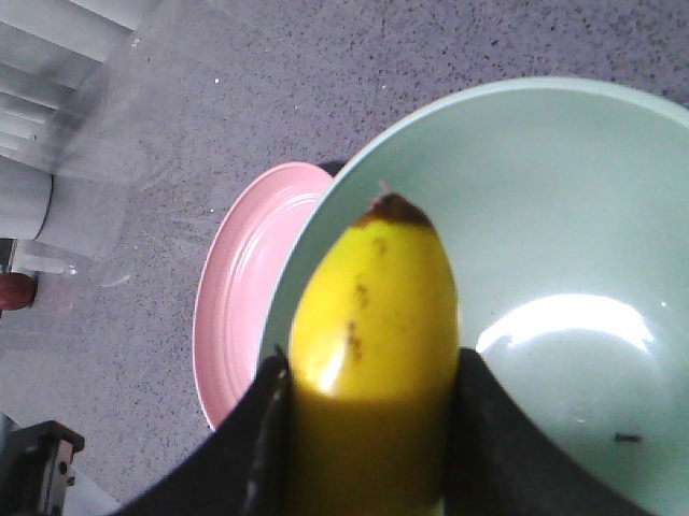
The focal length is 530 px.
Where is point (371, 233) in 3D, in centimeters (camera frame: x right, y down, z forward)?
(0.4, -0.2, 9.6)

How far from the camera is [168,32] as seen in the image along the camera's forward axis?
749mm

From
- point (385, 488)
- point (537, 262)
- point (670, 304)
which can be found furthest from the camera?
point (537, 262)

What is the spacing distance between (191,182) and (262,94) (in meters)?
0.140

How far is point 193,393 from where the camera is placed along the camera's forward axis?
46.1cm

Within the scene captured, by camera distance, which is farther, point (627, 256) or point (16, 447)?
point (16, 447)

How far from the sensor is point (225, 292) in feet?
1.429

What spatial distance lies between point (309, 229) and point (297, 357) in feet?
0.405

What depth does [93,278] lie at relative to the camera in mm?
750

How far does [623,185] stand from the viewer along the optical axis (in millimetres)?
171

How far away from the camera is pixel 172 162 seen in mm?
625

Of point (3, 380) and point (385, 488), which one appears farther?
point (3, 380)

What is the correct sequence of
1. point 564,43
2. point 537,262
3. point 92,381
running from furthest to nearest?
1. point 92,381
2. point 564,43
3. point 537,262

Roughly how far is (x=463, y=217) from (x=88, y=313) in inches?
26.21

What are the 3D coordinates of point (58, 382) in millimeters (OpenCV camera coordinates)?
(-416, 194, 763)

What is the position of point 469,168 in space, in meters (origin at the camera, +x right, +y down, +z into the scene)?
(0.044, -0.029, 0.193)

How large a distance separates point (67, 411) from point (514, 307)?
0.673 metres

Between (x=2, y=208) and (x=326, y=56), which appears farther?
(x=2, y=208)

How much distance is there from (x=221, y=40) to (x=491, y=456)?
608 millimetres

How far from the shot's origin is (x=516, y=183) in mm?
194

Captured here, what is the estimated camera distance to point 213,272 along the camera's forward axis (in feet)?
1.429

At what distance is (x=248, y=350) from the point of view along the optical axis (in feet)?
1.324

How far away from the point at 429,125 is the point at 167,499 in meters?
0.147
